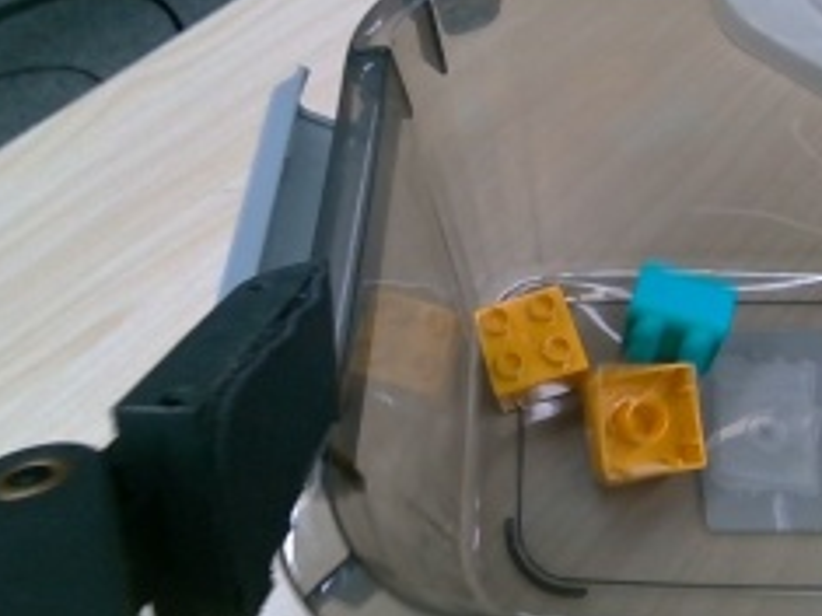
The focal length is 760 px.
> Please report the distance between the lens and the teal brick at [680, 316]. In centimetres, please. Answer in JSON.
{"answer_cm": 23.1}
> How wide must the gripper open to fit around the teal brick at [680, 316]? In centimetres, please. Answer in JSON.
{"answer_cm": 3.2}
